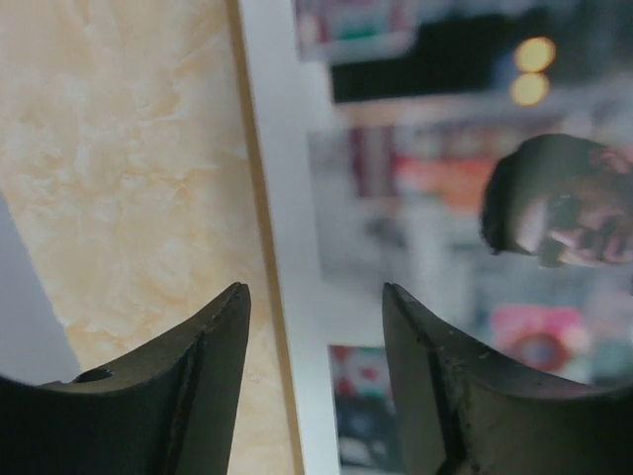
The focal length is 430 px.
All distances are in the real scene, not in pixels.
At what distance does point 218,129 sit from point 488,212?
0.097m

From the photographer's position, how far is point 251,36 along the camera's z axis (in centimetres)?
13.7

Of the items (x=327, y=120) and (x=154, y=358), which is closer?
(x=154, y=358)

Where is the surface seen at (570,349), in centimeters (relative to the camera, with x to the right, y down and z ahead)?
(8.5, 3.8, 14.3)

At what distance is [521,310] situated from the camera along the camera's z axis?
14.3 cm

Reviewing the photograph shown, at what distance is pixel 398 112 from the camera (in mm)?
132

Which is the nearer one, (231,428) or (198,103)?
(231,428)

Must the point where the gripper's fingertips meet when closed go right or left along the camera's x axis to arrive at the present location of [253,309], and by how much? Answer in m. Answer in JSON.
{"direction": "left", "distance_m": 0.026}

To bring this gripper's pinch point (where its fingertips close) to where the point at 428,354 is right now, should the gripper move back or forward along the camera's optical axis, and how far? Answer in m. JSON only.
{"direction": "back", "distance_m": 0.064}

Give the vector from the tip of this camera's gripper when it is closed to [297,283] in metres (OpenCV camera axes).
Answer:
(-0.007, -0.002, 0.017)

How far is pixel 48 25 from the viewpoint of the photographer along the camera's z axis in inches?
6.27

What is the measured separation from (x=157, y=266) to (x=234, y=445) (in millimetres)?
99

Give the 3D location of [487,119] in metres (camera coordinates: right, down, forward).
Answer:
(0.050, -0.035, 0.126)

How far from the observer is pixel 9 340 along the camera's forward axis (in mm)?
249

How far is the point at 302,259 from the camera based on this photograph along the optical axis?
0.162 meters

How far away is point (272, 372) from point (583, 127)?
14.7 centimetres

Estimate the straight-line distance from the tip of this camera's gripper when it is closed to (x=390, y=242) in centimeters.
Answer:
3.1

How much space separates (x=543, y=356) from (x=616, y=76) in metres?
0.090

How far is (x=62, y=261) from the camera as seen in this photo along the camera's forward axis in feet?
0.666

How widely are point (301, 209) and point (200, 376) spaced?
0.272 ft

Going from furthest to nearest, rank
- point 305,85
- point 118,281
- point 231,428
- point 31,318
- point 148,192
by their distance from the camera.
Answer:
1. point 31,318
2. point 118,281
3. point 148,192
4. point 305,85
5. point 231,428

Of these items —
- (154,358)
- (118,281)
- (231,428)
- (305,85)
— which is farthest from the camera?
(118,281)

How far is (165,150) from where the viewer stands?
0.163 metres

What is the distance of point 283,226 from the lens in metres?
0.159

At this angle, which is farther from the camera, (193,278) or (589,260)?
(193,278)

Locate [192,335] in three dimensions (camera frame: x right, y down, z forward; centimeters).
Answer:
(-2.8, 2.2, 9.6)

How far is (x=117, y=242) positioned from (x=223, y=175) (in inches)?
2.58
